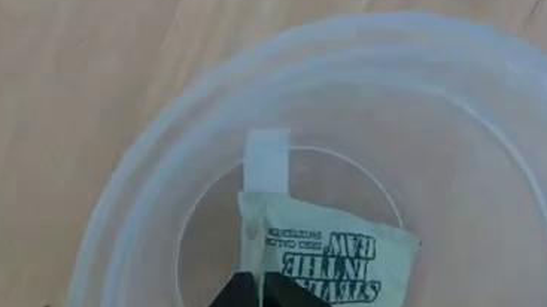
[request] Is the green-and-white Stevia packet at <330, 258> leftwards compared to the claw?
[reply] No
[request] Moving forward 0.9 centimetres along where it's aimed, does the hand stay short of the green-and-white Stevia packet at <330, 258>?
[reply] Yes
